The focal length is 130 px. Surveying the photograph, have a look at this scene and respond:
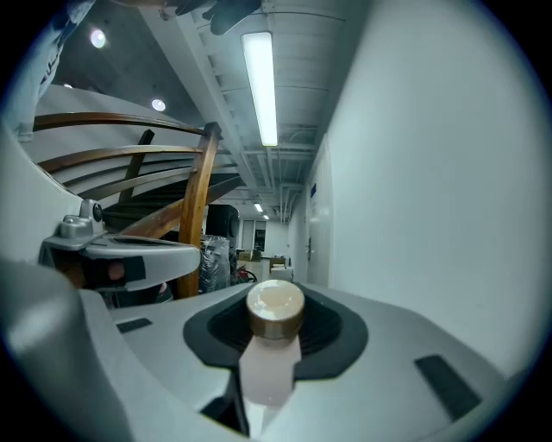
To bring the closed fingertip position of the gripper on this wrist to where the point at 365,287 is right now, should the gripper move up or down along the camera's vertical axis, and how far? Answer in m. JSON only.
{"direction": "down", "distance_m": 0.235}

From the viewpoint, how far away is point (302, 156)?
155.4 cm

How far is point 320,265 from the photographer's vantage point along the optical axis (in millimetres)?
1108

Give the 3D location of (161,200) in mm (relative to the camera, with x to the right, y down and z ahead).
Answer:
(-1204, -206, 1090)

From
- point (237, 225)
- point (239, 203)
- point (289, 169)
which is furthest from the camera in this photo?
point (239, 203)

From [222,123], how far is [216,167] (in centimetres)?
47.0

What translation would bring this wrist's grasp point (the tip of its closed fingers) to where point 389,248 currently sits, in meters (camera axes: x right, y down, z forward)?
(0.390, 0.042, 0.256)

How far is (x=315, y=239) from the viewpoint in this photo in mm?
1342

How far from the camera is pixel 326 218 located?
1014mm

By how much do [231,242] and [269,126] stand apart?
72.40 inches

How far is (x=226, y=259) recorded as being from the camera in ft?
5.041

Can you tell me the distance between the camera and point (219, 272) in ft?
4.501

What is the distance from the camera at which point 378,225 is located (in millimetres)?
431

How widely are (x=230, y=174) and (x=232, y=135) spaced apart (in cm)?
99.7

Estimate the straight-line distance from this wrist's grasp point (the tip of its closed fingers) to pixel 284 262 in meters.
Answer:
3.922

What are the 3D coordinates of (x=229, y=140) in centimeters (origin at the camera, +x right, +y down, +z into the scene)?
(-55.0, -92.6, 132.2)

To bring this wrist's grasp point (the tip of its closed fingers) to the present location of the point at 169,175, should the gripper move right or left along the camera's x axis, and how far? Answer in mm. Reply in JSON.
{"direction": "left", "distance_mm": 692}

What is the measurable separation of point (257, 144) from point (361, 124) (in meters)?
1.463

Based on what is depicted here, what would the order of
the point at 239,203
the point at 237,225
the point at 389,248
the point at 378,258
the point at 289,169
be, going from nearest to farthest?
the point at 389,248 → the point at 378,258 → the point at 289,169 → the point at 237,225 → the point at 239,203

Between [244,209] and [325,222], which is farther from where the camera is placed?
[244,209]

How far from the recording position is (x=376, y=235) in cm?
43.7

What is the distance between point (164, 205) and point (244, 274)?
158.8 centimetres

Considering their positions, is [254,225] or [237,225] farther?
[254,225]

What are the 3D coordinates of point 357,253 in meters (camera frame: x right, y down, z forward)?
(0.384, 0.158, 0.561)

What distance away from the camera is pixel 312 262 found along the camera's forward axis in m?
1.382

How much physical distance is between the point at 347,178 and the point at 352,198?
0.455 ft
